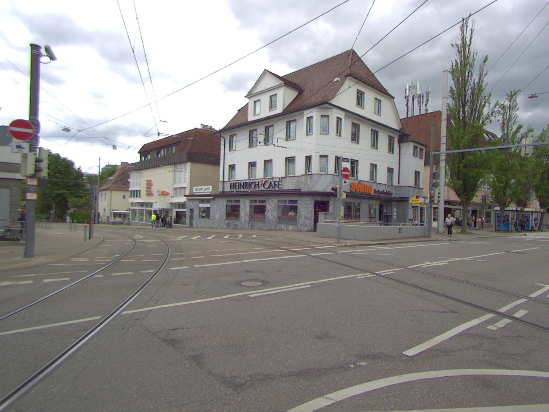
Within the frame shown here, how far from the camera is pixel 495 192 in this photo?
3522cm

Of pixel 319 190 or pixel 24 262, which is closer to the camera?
pixel 24 262

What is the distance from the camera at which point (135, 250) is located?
1189cm

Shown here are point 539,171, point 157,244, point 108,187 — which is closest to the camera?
point 157,244

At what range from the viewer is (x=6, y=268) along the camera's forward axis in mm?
7839

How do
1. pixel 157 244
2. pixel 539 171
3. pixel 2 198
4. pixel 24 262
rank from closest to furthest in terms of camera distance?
pixel 24 262
pixel 157 244
pixel 2 198
pixel 539 171

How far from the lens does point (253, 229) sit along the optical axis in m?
25.4

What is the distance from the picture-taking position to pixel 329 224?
66.8 feet

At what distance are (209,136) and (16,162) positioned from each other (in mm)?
29286

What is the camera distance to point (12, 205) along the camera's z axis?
17.1 metres

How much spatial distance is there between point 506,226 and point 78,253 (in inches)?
1565

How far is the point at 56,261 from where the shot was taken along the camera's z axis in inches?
359

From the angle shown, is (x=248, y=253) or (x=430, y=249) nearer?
(x=248, y=253)

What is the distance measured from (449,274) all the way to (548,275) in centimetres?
242

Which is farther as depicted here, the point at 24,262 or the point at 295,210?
the point at 295,210

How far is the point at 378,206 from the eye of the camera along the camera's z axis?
3334cm

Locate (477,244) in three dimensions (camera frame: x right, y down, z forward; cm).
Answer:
(931, 171, 1531)

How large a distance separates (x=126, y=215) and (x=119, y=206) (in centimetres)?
461

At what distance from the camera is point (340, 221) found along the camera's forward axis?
19.8 meters

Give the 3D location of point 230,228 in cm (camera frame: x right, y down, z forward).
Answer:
(-377, 182, 2869)

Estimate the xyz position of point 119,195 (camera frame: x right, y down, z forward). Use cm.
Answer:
(-2991, -192, 6568)

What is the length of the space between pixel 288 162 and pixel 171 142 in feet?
82.7

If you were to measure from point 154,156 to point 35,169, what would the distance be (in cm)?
3920
